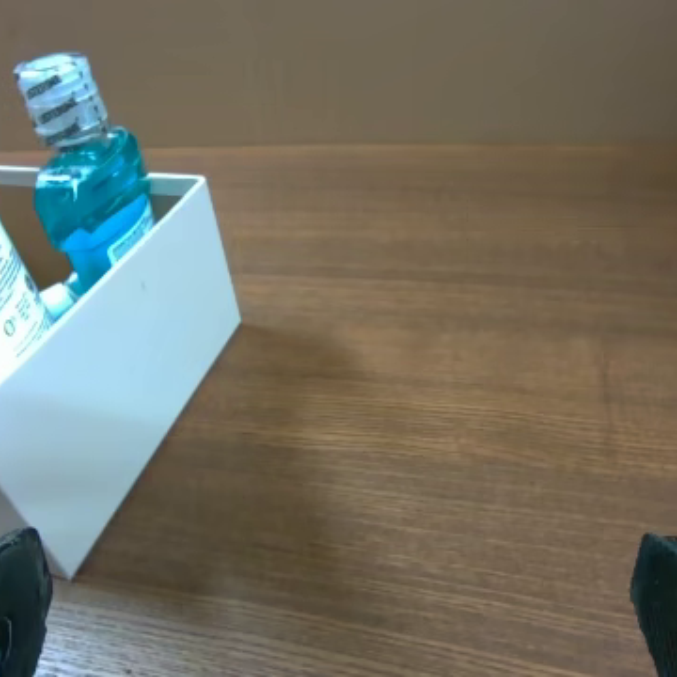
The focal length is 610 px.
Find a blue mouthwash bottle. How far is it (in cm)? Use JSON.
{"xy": [93, 188], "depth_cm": 28.0}
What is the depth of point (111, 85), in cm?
61.1
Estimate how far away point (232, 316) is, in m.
0.381
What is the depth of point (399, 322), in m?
0.387
